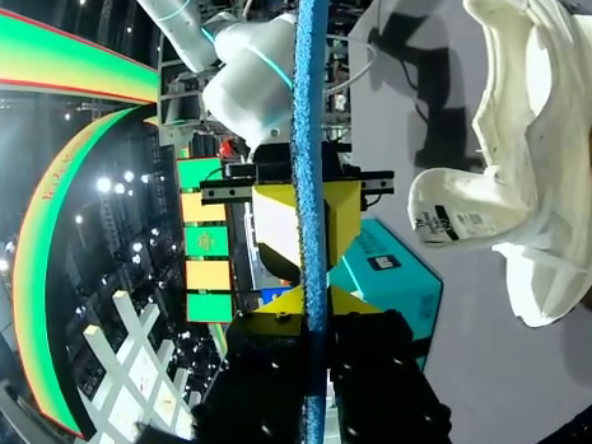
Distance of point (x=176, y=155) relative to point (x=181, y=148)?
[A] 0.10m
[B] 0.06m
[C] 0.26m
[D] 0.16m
[C] 0.26m
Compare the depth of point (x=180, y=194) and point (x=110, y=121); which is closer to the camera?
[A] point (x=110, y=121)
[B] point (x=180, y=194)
[A] point (x=110, y=121)
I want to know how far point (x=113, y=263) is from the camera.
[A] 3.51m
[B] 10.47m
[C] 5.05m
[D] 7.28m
[C] 5.05m
